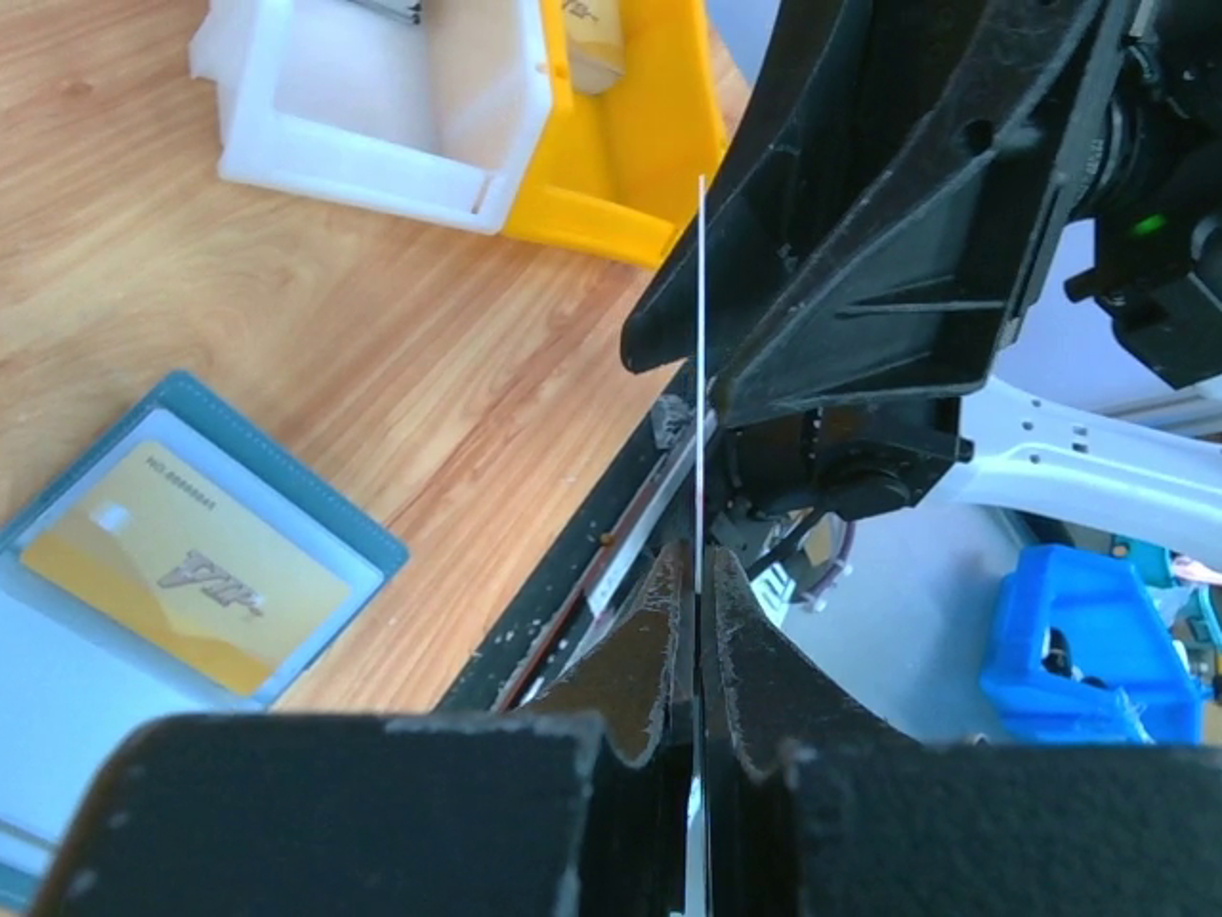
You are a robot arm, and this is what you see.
answer left or right: which way must the white bin at [384, 113] move to be horizontally centred in the image? Answer: right
Which way does the yellow bin at [632, 142] have to go in the picture to reach the yellow credit card at [153, 549]? Up or down? Answer: down
Is the yellow credit card at [153, 549] too wide to go between the gripper's fingers at their full opening of 100 millimeters? Answer yes or no. Answer: no
I need the yellow bin at [632, 142] at the yellow credit card at [153, 549]. Do I move it left or right in the picture? Answer: left
Which way, left or right, should the white bin at [384, 113] be dragged across the image to reach the card holder at [25, 673]? Answer: left
